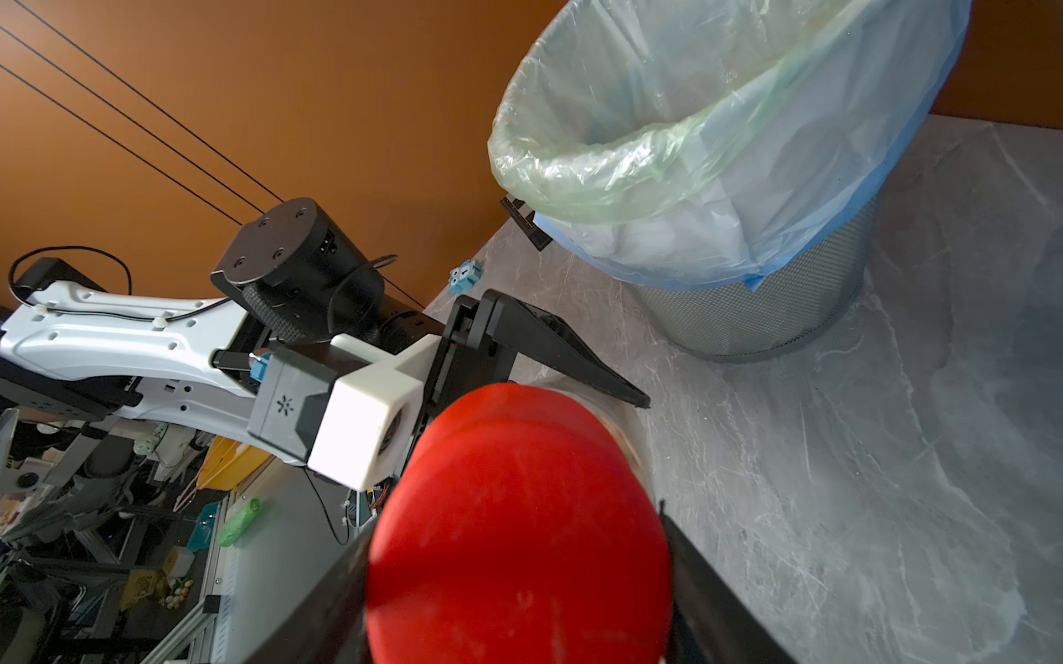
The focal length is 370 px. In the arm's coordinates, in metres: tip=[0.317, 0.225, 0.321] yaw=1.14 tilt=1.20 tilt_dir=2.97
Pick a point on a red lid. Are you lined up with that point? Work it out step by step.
Red lid: at (518, 554)
Where the gripper would land, going straight down: (522, 536)
Error right in the image ≈ 0.015 m
Error up in the image ≈ -0.009 m
Image right, in the arm's axes = (cos(yaw), sin(yaw)) = (cos(1.14), sin(1.14)) = (0.418, 0.909)
Image up, in the arm's axes = (-sin(yaw), cos(yaw)) = (-0.909, 0.418)
Move = error right · image right + error up · image up = 0.015 · (0.418, 0.909) + (-0.009) · (-0.909, 0.418) = (0.014, 0.010) m
Goal = tip + move = (0.317, 0.225) + (0.014, 0.010) = (0.331, 0.235) m
Length of the move = √(0.014² + 0.010²) = 0.017 m
Lined up (within 0.02 m)? 0.017 < 0.02, so yes
